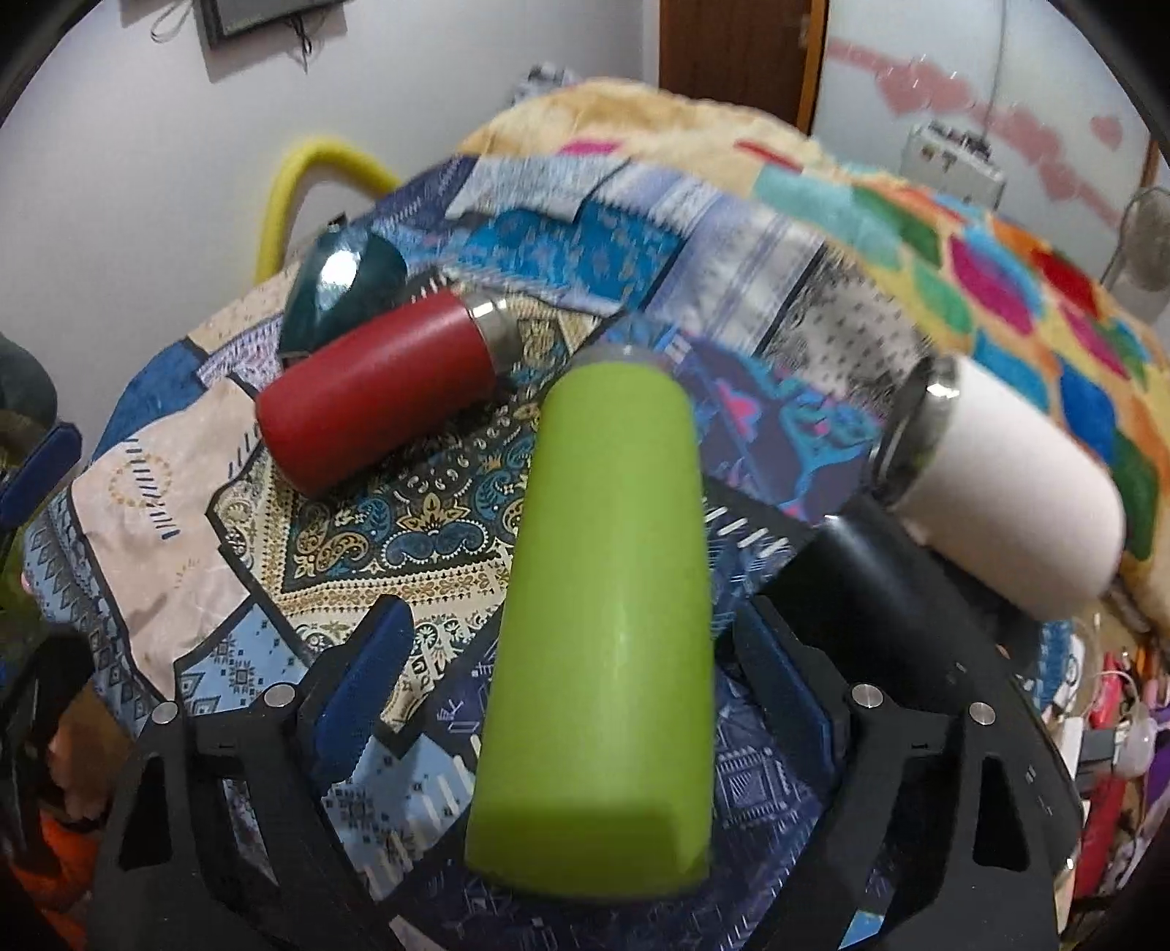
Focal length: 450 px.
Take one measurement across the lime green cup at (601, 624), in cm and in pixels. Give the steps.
Physical size ~ 5.3 cm
Opposite edges: (503, 615), (709, 634)
Size in pixels = sqrt((709 - 503)**2 + (634 - 615)**2) = 207 px
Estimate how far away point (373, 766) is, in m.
0.132
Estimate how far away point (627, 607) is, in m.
0.103
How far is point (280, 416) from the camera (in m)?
0.160
